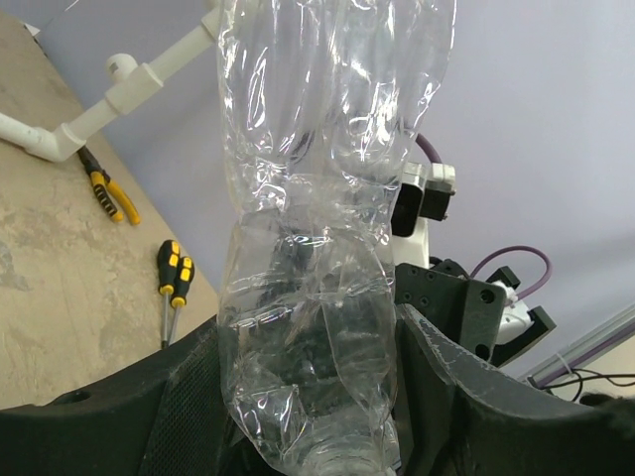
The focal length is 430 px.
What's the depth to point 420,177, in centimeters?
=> 24.8 cm.
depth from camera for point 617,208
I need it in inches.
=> 27.6 in.
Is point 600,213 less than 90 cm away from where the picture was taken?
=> Yes.
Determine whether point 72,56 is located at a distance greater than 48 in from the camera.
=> No.
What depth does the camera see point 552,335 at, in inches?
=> 28.8 in.
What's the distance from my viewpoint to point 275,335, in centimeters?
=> 11.9 cm.
